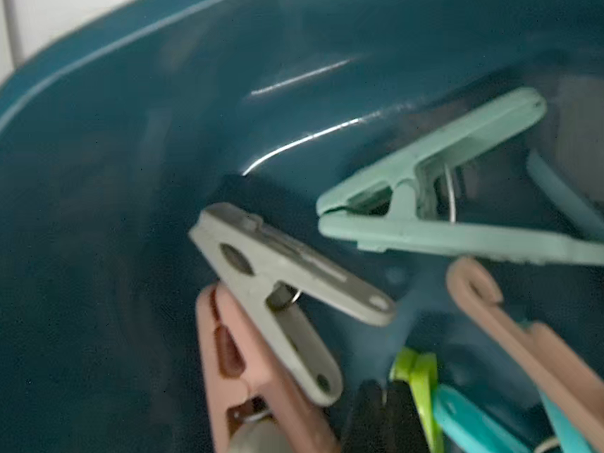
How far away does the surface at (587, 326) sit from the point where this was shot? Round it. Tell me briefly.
Close to 10 cm.
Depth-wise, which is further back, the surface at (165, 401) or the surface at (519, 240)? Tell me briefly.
the surface at (165, 401)
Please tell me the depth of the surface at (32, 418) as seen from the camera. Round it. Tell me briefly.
Estimated at 11 cm.
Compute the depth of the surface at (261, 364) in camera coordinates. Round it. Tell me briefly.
Approximately 13 cm.
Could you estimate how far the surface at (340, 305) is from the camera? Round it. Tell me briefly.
Estimated at 12 cm.
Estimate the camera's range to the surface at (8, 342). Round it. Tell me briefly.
About 10 cm.
